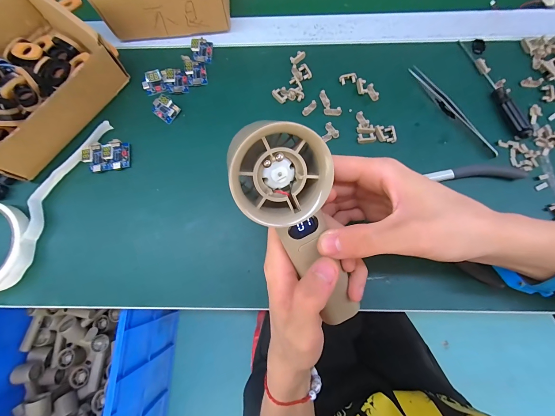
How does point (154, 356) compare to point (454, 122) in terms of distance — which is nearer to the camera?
point (454, 122)

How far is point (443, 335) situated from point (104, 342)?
43.28 inches

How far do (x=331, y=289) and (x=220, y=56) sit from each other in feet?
0.976

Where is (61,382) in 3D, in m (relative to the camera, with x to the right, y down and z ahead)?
(-0.670, 0.542, 0.813)

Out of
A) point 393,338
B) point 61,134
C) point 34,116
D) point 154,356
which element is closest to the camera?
point 34,116

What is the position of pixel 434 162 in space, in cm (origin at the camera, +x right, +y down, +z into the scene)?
(16.7, -4.9, 28.0)

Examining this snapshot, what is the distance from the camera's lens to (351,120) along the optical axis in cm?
29.1

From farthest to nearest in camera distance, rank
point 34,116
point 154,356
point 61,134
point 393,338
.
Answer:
point 154,356 → point 393,338 → point 61,134 → point 34,116

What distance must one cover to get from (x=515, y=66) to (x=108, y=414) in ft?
2.959

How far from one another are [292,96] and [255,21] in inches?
4.76

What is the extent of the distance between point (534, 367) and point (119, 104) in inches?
47.70

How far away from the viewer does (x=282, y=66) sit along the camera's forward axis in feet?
1.013

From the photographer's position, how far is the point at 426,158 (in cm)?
28.0

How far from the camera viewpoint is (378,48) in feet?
1.024

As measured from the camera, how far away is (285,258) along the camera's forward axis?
18.7 cm

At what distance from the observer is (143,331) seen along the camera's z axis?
0.685 m

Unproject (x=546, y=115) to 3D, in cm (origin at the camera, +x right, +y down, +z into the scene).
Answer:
(28.6, -9.8, 27.9)

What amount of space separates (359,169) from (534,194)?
219 millimetres

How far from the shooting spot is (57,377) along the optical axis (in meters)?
0.810

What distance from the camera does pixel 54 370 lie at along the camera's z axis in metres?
0.821

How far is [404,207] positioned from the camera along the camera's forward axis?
168 mm

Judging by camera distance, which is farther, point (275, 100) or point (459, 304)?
point (275, 100)

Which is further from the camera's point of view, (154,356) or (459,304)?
(154,356)
